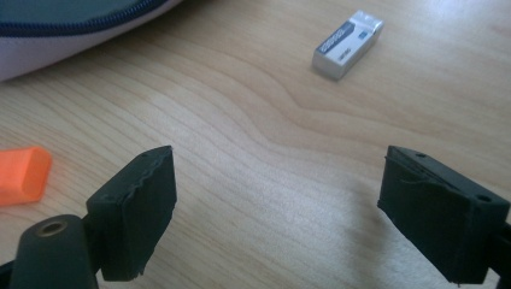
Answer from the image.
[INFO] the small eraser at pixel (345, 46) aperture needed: 1.8 centimeters
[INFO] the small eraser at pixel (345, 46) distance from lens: 13.3 centimeters
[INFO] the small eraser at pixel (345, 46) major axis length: 4.4 centimeters
